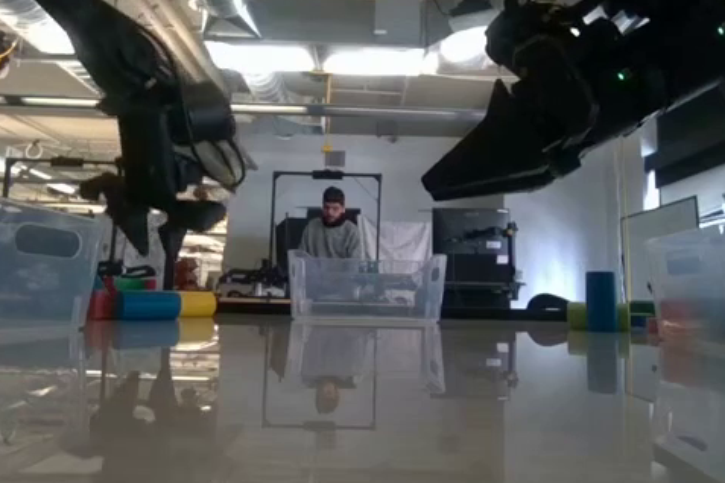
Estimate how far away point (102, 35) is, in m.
0.517
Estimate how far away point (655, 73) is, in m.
0.295
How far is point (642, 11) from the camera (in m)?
0.315
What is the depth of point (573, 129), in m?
0.243
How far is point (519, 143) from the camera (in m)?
0.301
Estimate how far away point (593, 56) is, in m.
0.311
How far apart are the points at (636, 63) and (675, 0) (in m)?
0.084
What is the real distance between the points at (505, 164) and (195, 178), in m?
0.471
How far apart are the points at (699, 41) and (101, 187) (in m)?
0.614
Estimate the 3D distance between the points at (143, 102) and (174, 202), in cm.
12.2
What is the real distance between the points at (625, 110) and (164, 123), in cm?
47.0
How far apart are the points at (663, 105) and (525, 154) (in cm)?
9.6
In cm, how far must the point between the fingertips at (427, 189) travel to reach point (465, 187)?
3.4
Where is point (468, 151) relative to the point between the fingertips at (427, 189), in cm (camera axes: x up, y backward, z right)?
1.9, 4.1, 2.1
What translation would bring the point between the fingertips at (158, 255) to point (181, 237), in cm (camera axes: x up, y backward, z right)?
2.4, 2.2, 3.9
